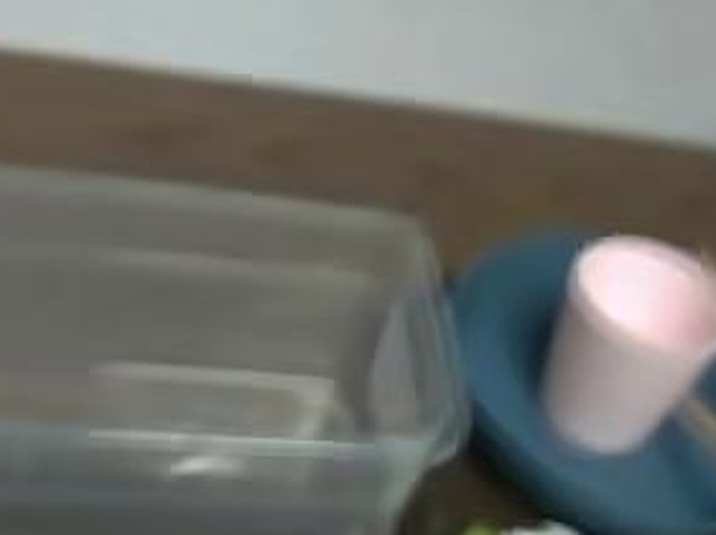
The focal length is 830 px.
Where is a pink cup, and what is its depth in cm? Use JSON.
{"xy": [615, 355], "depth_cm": 35.3}
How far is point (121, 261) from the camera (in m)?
0.343
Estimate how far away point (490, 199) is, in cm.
57.0
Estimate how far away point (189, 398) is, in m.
0.382
